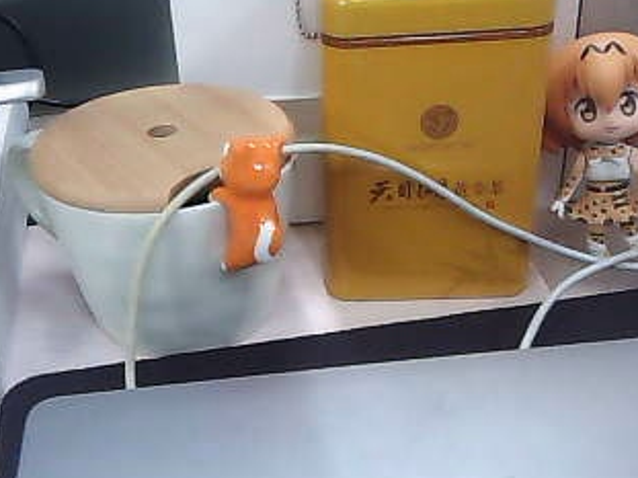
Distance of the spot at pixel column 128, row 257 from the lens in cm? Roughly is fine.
I'd estimate 33 cm.
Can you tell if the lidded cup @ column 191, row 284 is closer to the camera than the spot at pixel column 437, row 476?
nope
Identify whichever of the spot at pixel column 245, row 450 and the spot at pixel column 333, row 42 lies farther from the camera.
the spot at pixel column 333, row 42
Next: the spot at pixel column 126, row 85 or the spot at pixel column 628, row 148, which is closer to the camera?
The nearer one is the spot at pixel column 628, row 148.
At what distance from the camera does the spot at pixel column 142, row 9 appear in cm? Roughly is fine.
I'd estimate 56 cm.
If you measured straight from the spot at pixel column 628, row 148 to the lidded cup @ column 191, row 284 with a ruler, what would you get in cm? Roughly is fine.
It's about 18 cm.
